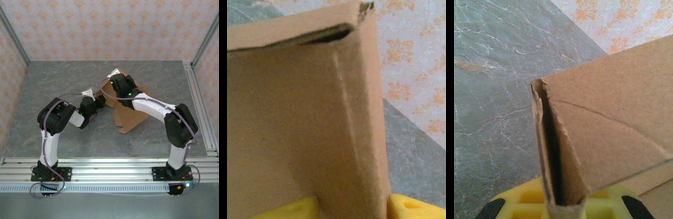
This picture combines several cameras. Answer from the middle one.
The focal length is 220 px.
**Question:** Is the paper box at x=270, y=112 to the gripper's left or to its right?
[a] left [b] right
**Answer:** [a]

